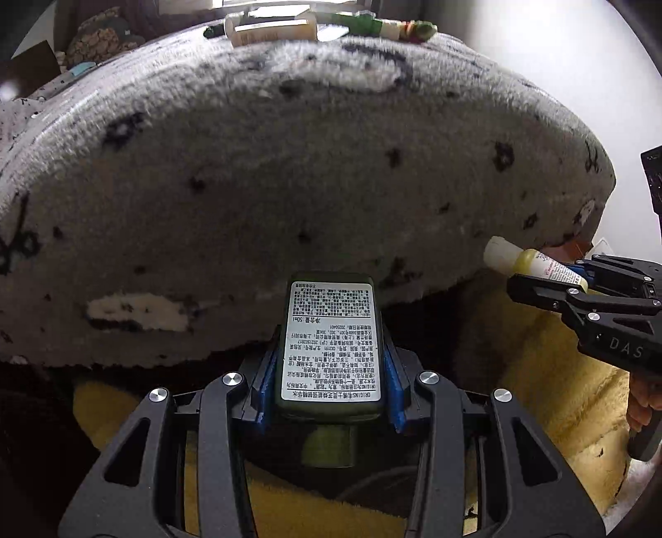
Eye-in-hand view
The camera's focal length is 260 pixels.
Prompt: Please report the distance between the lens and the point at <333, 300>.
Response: Approximately 0.102 m.

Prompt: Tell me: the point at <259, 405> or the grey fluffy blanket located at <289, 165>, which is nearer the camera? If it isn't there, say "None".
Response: Closer: the point at <259, 405>

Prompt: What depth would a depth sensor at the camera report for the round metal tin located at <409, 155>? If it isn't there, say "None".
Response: None

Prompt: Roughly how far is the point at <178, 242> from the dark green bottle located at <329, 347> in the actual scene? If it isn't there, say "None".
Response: Best guess: 0.092 m.

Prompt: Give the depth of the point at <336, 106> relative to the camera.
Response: Depth: 0.108 m.

